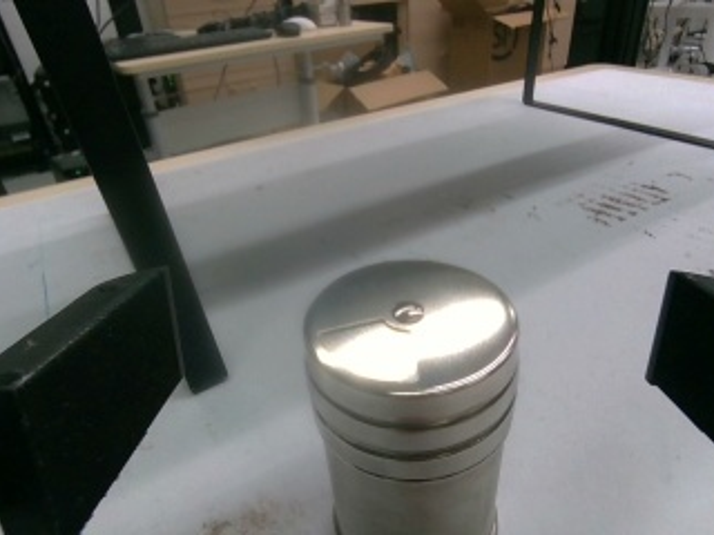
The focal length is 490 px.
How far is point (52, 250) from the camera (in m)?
0.290
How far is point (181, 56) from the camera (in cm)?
117.6
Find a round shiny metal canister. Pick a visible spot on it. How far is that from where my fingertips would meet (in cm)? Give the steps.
Where the fingertips would meet: at (405, 300), depth: about 11.4 cm
Round shiny metal canister: at (411, 324), depth: about 9.1 cm
Ahead = object depth - fingertip depth = 9.1 - 11.4 = -2.3 cm
Right of the fingertips: about -0.1 cm
Down from the fingertips: about 0.3 cm
Straight-line distance = sqrt(ahead^2 + right^2 + down^2) = sqrt((-2.3)^2 + (-0.1)^2 + 0.3^2) = 2.3 cm
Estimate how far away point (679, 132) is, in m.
0.394
